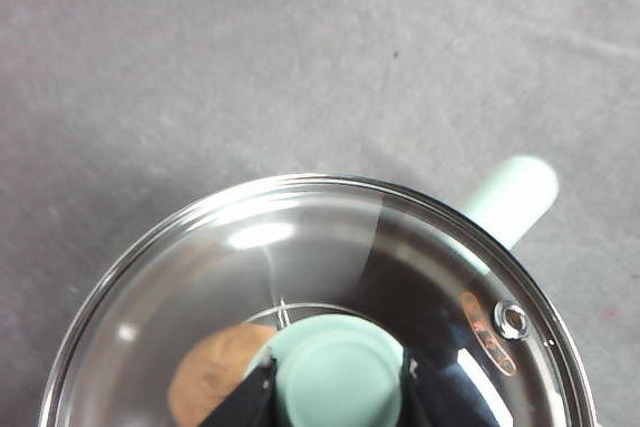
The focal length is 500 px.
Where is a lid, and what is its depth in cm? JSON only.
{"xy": [267, 254], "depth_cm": 18.5}
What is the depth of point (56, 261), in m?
0.317
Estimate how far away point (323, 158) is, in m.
0.370
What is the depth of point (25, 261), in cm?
31.5
